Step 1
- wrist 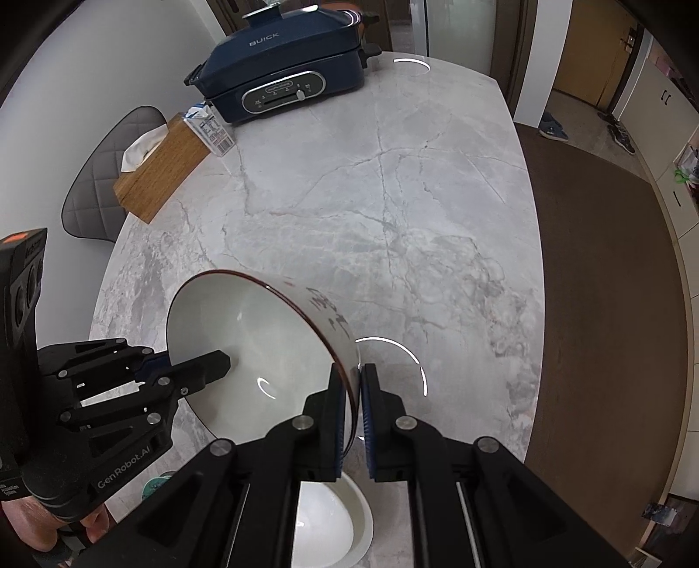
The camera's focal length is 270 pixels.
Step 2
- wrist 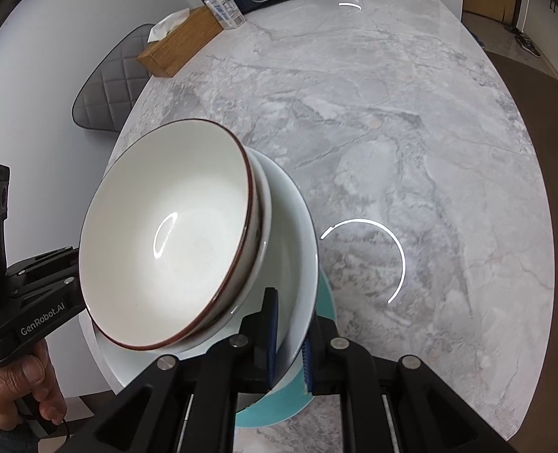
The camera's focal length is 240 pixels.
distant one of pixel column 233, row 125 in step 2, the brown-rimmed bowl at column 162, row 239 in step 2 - pixel column 233, row 125 in step 2
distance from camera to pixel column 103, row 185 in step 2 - 12.7 centimeters
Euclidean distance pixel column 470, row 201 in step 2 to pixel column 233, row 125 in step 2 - 31.4 centimeters
